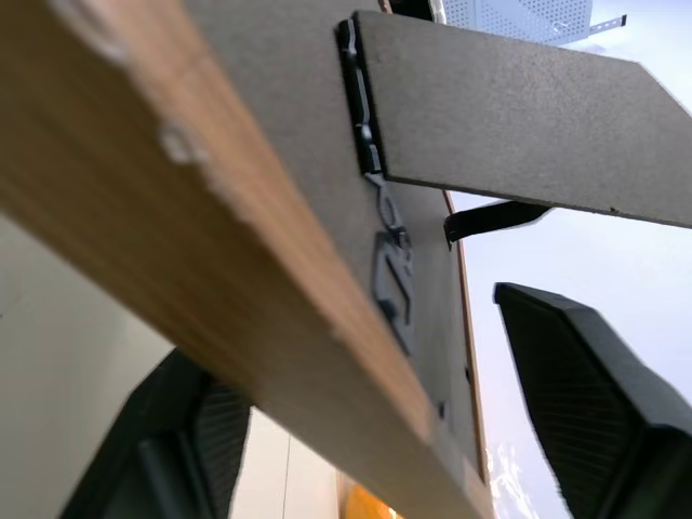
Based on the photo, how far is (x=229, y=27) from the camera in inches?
1.93

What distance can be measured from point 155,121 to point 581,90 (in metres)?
0.106

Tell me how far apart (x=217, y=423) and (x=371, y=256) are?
3.6 centimetres

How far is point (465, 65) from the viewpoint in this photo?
9.4cm

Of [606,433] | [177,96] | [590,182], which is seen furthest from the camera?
[590,182]

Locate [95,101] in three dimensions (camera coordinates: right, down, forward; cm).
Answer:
(-2.2, -1.4, 3.8)

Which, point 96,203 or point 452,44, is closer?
point 96,203

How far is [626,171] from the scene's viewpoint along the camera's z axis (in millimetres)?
94

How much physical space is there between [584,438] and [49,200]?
0.081 metres

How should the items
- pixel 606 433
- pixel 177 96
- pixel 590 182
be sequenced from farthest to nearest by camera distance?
1. pixel 590 182
2. pixel 606 433
3. pixel 177 96

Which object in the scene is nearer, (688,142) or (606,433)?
(606,433)

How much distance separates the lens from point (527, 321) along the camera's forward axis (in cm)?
8.7

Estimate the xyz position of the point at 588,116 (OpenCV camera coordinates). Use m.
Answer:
(0.059, -0.034, 0.100)

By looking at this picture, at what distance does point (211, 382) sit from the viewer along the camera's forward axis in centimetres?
6.7

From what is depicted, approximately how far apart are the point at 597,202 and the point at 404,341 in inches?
2.00

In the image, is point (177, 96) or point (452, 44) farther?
point (452, 44)

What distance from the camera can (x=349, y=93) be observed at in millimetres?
78

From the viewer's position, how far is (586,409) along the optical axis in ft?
0.214

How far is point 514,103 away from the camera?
93 millimetres

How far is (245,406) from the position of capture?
0.080 m

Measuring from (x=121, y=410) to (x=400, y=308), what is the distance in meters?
0.046

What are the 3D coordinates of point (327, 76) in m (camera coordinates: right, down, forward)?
(-0.002, -0.031, 0.072)
